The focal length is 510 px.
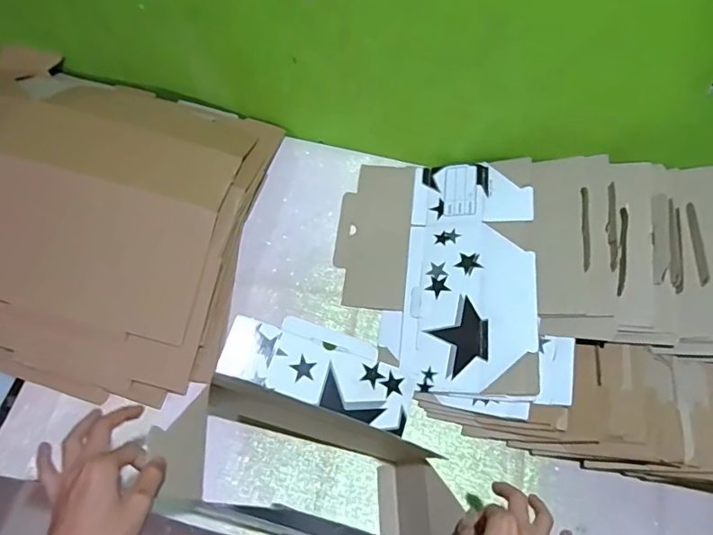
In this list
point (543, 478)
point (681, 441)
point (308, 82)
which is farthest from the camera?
point (308, 82)

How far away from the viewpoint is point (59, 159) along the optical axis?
73.1 centimetres

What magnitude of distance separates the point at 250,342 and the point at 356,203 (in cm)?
31.2

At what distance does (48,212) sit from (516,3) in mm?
681

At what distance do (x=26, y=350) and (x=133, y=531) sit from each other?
1.409 ft

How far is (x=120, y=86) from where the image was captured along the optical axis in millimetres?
922

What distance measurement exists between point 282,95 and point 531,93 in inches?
15.14

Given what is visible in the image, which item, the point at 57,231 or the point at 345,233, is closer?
the point at 57,231

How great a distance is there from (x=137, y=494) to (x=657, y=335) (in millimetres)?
631

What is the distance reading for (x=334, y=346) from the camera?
0.706m

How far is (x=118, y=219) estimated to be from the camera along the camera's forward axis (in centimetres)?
73.2

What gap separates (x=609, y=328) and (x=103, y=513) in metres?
0.604

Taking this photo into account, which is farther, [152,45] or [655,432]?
[152,45]

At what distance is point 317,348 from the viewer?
2.297 feet

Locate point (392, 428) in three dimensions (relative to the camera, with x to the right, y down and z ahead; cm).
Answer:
(4.9, 21.8, 69.5)

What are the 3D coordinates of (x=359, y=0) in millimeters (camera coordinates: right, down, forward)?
(4, -337, 646)

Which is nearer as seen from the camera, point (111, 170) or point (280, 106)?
point (111, 170)

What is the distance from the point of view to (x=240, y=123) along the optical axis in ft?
2.897

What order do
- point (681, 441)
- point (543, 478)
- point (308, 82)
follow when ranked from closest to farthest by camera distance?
point (681, 441)
point (543, 478)
point (308, 82)

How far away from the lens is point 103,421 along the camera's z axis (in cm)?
46.6

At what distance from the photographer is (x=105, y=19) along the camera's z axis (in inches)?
31.51

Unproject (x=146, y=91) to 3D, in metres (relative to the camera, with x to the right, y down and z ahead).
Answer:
(-0.378, -0.317, 0.922)

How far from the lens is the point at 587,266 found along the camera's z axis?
70.5cm
